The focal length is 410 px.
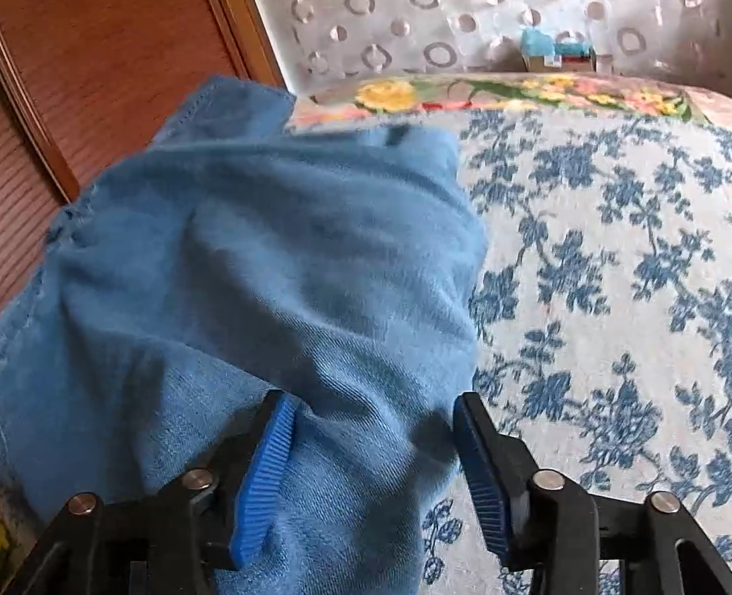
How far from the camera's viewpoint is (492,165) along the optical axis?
285 millimetres

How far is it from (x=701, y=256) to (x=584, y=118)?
194mm

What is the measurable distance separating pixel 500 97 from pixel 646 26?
1033 mm

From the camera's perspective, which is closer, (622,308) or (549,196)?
(622,308)

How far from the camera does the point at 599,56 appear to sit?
144.4 cm

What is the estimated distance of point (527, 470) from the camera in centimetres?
8.0

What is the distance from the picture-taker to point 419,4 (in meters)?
1.599

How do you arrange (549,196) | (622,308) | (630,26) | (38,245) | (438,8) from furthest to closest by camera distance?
(438,8) → (630,26) → (38,245) → (549,196) → (622,308)

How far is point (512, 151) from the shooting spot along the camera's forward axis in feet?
0.963

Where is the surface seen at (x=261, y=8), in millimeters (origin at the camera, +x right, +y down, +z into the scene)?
(-581, -1577, 1813)

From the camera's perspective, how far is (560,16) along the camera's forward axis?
1407mm

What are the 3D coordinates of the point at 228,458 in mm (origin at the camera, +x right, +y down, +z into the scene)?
(-31, 36, 86)

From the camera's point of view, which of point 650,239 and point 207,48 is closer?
point 650,239

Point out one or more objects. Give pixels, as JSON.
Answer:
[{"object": "bed", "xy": [674, 313]}]

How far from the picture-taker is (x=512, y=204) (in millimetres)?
248

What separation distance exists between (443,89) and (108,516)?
4.563ft

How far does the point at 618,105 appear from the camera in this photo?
94.7cm

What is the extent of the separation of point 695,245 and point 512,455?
0.644 ft
